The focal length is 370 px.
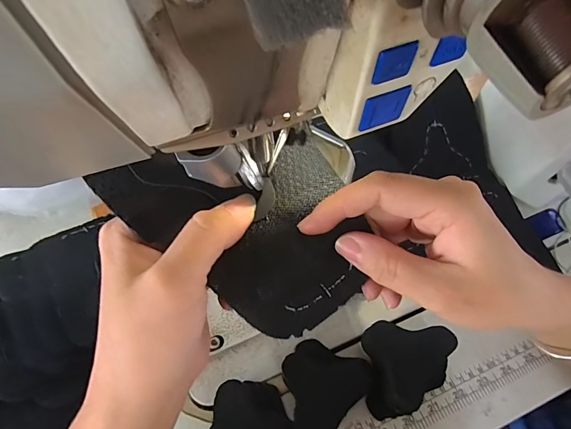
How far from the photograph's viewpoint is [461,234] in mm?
155

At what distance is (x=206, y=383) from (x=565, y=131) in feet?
1.214

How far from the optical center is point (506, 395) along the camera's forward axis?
0.290 m

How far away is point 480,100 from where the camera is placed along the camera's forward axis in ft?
1.220

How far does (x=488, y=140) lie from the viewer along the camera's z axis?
1.234 ft

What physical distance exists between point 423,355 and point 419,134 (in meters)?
0.216

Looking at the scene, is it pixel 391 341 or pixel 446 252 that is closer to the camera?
pixel 446 252

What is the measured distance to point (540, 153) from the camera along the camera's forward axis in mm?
323

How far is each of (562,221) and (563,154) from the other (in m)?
0.108

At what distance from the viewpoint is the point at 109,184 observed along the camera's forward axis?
0.588ft

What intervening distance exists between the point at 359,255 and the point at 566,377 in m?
0.251

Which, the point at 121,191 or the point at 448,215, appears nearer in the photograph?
the point at 448,215

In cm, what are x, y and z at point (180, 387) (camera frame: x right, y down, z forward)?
(-4.9, 8.4, 18.0)

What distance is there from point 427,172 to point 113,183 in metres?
0.296

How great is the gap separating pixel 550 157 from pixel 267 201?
0.284 m

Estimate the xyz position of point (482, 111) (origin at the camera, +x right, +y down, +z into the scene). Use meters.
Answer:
(0.206, -0.107, 0.373)

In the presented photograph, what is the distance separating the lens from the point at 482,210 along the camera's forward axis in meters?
0.156

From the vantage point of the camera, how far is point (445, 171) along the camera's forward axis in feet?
1.224

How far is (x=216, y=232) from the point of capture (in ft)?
0.542

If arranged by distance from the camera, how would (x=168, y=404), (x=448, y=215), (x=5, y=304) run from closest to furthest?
(x=448, y=215) < (x=168, y=404) < (x=5, y=304)

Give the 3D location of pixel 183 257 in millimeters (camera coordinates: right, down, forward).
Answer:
(-40, 18, 158)

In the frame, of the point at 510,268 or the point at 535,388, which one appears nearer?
the point at 510,268

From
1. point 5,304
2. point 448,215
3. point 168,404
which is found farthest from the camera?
point 5,304
